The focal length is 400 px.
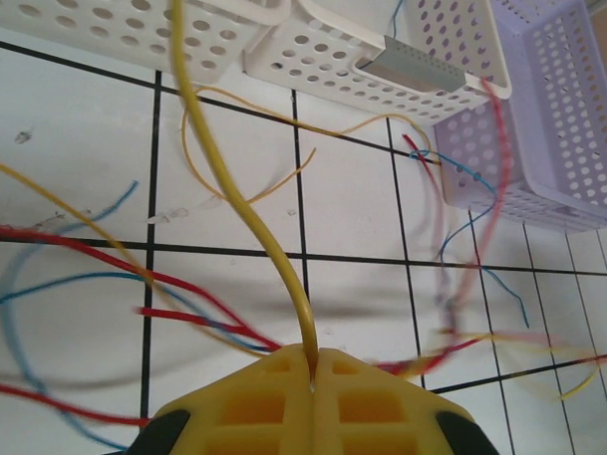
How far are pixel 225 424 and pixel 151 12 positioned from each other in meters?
0.20

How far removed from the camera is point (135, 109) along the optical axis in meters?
0.23

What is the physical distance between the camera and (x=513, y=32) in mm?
564

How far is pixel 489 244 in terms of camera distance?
393mm

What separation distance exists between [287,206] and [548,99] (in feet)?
1.53

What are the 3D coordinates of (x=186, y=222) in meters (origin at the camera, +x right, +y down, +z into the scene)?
(-0.067, -0.003, 0.228)

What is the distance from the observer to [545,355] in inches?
15.66

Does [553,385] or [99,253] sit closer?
[99,253]

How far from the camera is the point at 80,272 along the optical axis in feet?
0.63

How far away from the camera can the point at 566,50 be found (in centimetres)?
52.6

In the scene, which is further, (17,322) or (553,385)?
(553,385)

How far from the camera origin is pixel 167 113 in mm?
239

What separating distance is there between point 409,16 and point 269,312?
347mm

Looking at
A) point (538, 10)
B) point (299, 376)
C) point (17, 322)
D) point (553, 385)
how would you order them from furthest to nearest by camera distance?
point (538, 10), point (553, 385), point (17, 322), point (299, 376)

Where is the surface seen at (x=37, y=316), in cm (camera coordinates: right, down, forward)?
(-12.1, 4.0, 17.8)

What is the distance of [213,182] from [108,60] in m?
0.09

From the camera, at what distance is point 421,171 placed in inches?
14.25
